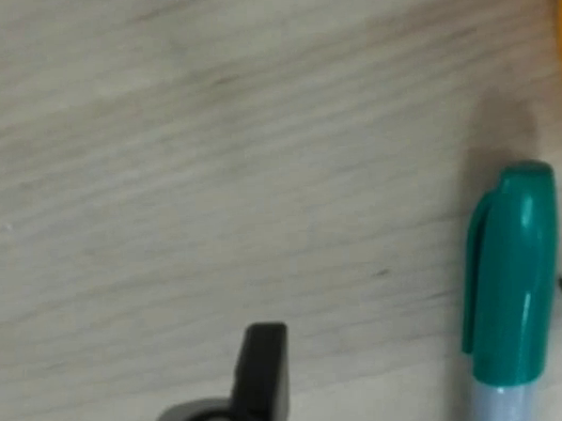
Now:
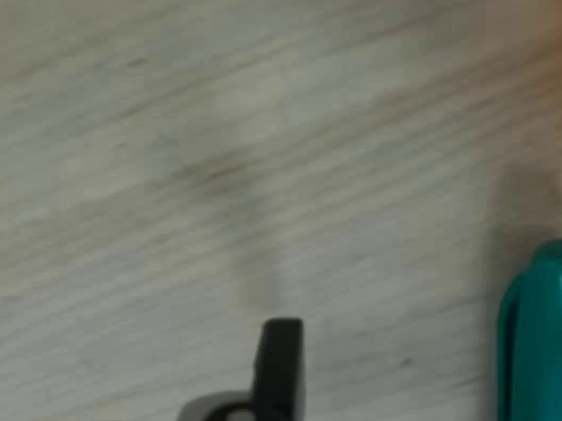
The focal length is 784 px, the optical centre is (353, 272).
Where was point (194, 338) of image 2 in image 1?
[191, 235]
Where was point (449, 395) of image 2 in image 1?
[421, 306]
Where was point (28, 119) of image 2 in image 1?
[54, 17]
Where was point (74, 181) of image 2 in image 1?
[91, 78]
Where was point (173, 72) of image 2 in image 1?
out of view
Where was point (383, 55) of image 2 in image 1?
out of view
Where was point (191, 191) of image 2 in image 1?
[198, 96]
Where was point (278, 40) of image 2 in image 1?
out of view
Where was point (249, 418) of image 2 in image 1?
on the gripper
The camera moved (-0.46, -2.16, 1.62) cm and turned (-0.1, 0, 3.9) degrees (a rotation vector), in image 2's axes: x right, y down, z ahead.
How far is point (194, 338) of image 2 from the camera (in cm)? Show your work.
In image 1: (191, 235)
Lens distortion: small
Corrected for the turn = (191, 235) rotated by (0.1, 0, -3.9) degrees = (189, 245)
Shift in y = 245 - 338 = -93 px
Pixels from centre = 245 - 272 = -27 px
Depth = (focal length × move down - pixels from centre × move ahead) / shift = (784 × (-2.16) - (-27) × 1.62) / (-93) = (-1693.44 - (-43.74)) / (-93) = -1649.7 / (-93) = 17.7 cm
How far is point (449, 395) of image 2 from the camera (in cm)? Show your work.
In image 1: (421, 306)
Lens distortion: small
Corrected for the turn = (421, 306) rotated by (0.1, 0, -3.9) degrees = (423, 300)
Shift in y = 300 - 395 = -95 px
Pixels from centre = 300 - 272 = 28 px
Depth = (focal length × move down - pixels from centre × move ahead) / shift = (784 × (-2.16) - 28 × 1.62) / (-95) = (-1693.44 - 45.36) / (-95) = -1738.8 / (-95) = 18.3 cm
